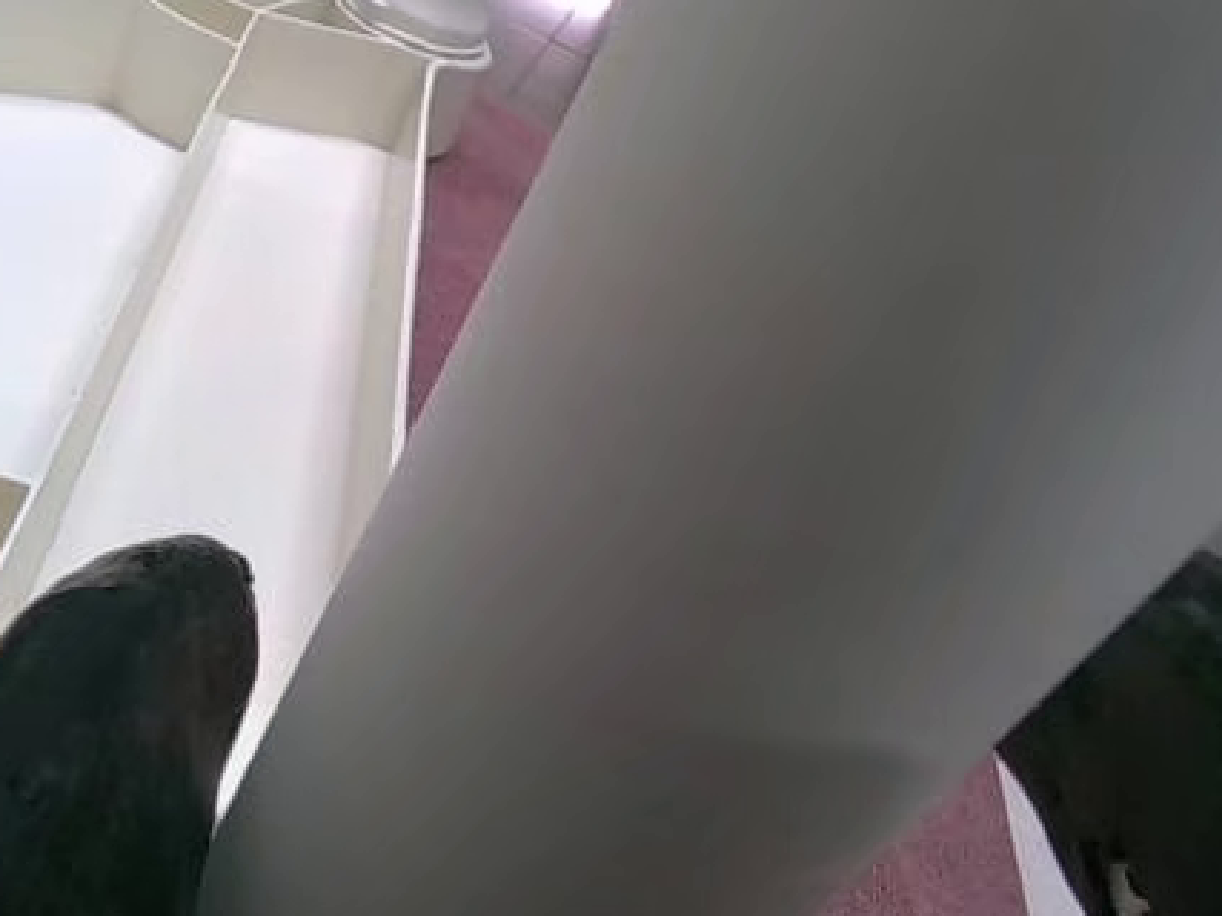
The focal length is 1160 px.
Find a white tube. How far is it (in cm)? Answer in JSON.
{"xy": [942, 430], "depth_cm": 5.4}
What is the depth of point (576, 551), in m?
0.06
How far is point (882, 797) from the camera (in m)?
0.06
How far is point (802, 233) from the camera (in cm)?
5.4
